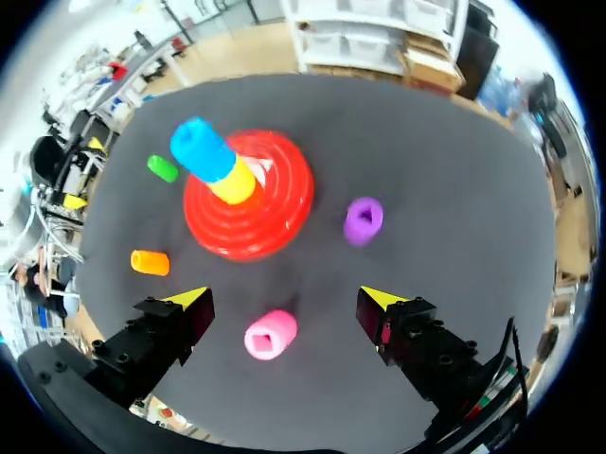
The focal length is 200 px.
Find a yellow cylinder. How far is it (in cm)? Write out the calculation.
Location: (237, 186)
Edge pixels: (220, 198), (250, 169)
Span in pixels = sqrt((250 - 220)^2 + (198 - 169)^2) = 42 px
Actual span: about 4.4 cm
Distance = focal length * actual span / span in pixels = 200 * 4.4 / 42 = 21.0 cm
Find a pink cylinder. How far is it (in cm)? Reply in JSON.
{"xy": [272, 333], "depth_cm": 14.2}
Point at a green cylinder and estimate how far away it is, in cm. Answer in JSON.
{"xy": [158, 165], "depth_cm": 25.1}
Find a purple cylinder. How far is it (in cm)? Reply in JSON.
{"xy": [363, 224], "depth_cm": 15.8}
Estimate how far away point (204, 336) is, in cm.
21.3
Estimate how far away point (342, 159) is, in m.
0.233
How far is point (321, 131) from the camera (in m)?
0.250
